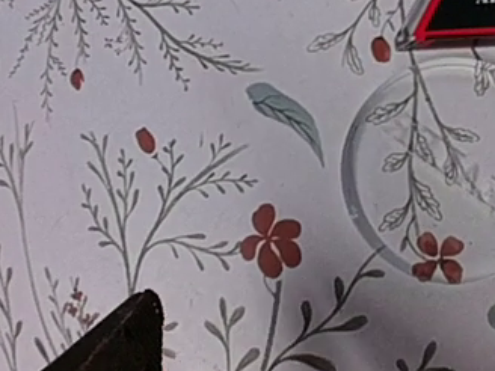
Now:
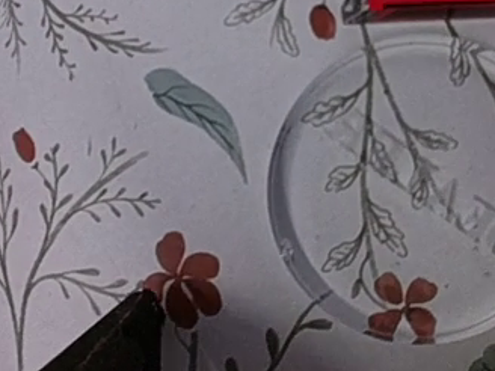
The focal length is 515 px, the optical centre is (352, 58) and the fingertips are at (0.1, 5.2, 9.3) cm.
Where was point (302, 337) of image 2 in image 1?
[362, 283]
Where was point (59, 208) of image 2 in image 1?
[174, 188]
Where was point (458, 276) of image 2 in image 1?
[479, 236]
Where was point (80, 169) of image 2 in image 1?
[193, 158]
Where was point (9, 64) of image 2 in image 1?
[132, 78]
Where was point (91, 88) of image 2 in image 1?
[202, 97]
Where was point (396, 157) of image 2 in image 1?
[434, 147]
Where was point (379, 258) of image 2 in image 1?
[421, 221]
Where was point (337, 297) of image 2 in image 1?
[389, 251]
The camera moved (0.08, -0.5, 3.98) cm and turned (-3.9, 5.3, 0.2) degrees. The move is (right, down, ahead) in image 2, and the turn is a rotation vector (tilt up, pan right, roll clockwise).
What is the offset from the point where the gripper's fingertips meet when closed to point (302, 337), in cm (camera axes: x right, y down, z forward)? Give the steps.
In image 1: (362, 283)
Lens distortion: too large to triangulate
Depth by eye ~ 9.5 cm
Right of the camera ~ -1.0 cm
Down from the camera ~ 5.7 cm
Offset = (right, down, depth) - fingertips = (-1.0, 5.7, 9.5) - (0.1, 5.2, 9.3) = (-1.1, 0.5, 0.2) cm
Between the fingers? yes
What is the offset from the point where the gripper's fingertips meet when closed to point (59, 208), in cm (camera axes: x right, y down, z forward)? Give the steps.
In image 1: (174, 188)
Lens distortion: too large to triangulate
Depth by eye ~ 10.1 cm
Right of the camera ~ -6.7 cm
Down from the camera ~ 3.4 cm
Offset = (right, down, depth) - fingertips = (-6.7, 3.4, 10.1) - (0.1, 5.2, 9.3) = (-6.8, -1.8, 0.8) cm
Between the fingers? no
